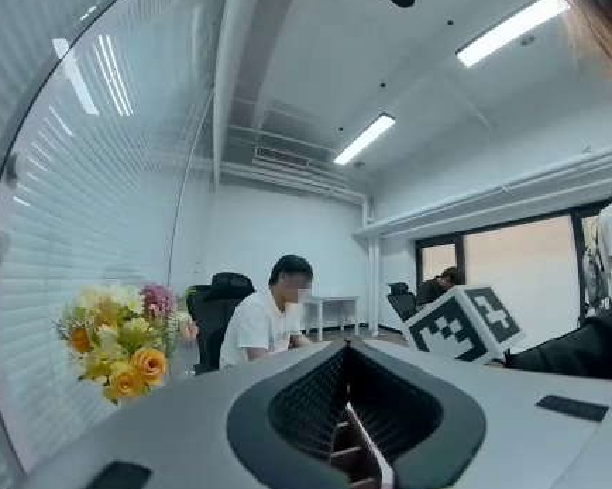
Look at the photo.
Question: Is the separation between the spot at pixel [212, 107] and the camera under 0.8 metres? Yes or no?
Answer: no

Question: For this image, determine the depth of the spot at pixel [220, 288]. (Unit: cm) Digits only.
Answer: 130.7

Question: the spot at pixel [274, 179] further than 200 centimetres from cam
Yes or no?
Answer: yes

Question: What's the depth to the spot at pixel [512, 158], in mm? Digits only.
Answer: 1727

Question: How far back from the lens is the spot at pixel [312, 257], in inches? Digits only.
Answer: 153.1

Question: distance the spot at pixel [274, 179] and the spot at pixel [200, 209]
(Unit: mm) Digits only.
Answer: 1676

